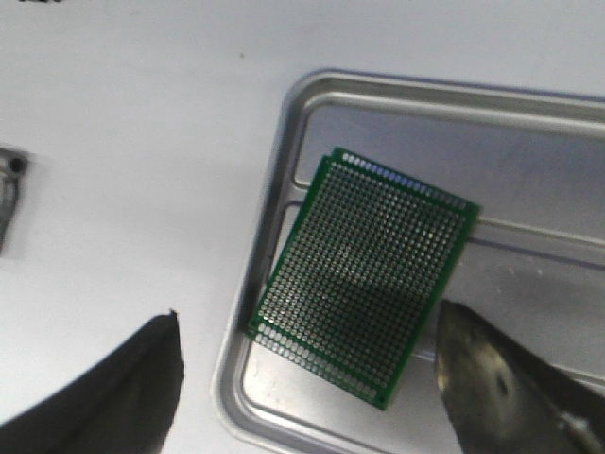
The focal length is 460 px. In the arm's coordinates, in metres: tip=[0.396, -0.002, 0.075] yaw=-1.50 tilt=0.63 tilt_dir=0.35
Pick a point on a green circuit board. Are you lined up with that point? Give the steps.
Green circuit board: pixel (364, 270)
Going straight down, the gripper lands at: (344, 340)
Error right in the image ≈ 0.009 m
Error up in the image ≈ 0.026 m
Image right, in the arm's axes = (cos(yaw), sin(yaw)) = (cos(-1.50), sin(-1.50)) = (0.071, -0.997)
Image up, in the arm's axes = (-sin(yaw), cos(yaw)) = (0.997, 0.071)
Move = error right × image right + error up × image up = 0.009 × (0.071, -0.997) + 0.026 × (0.997, 0.071) = (0.027, -0.007) m
New position = tip + move = (0.396, -0.002) + (0.027, -0.007) = (0.423, -0.009) m
Length of the move = √(0.027² + (-0.007)²) = 0.028 m
Lined up (within 0.02 m)? 0.028 ≥ 0.02, so no
